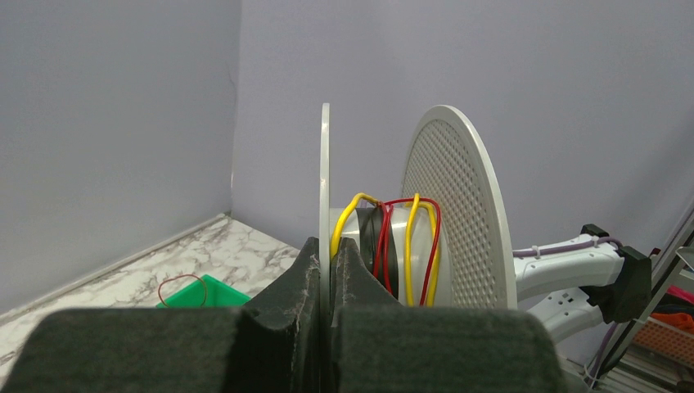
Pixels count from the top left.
What's the front-to-back distance from the spot at x=606, y=160 to the spot at x=290, y=198, relative to the camera (metres)?
about 0.366 m
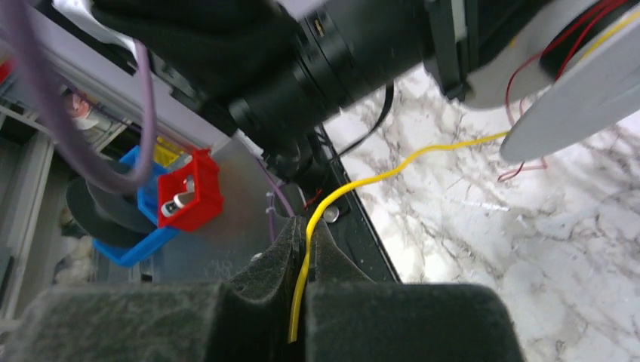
What's the front-to-back distance from the spot at x=324, y=217 to the spot at x=247, y=167, relative to the camera (metres)?
about 0.171 m
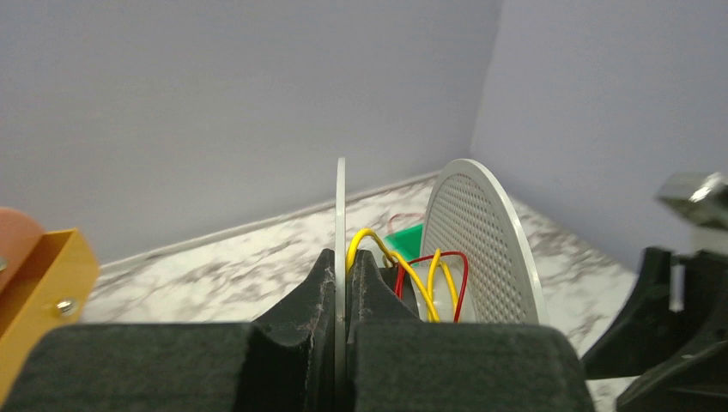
What's the front-to-back distance from the spot at x=219, y=384 to the spot at x=228, y=47, relative to the camera (metres)?
about 0.569 m
